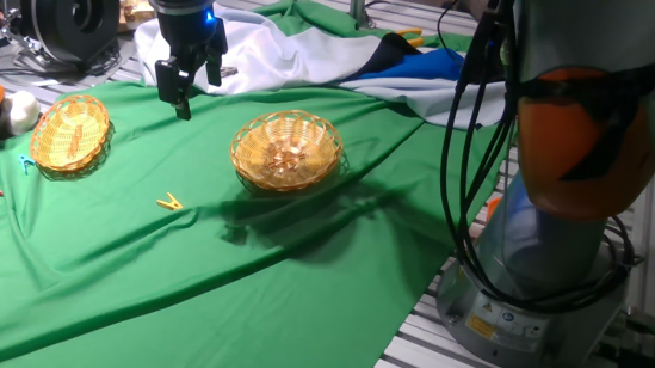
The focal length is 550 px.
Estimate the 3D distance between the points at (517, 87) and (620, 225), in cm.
15.8
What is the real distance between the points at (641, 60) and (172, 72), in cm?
51.9
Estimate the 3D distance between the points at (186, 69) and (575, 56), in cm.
48.6
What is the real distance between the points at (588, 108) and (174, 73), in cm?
48.9
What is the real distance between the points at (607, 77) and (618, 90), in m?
0.014
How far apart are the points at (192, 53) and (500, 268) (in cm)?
49.3
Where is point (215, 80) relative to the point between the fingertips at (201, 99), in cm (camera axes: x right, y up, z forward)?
2.0, 3.4, 1.8
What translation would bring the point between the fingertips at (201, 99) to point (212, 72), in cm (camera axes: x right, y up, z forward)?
1.7, 4.4, 0.8
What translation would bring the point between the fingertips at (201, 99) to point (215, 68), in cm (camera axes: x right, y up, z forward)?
2.2, 4.8, 0.1
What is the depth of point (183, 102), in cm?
78.2
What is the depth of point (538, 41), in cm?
47.9
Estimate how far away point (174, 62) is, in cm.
73.7
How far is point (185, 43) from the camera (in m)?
0.726
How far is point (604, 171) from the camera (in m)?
0.477
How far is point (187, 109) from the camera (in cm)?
79.2
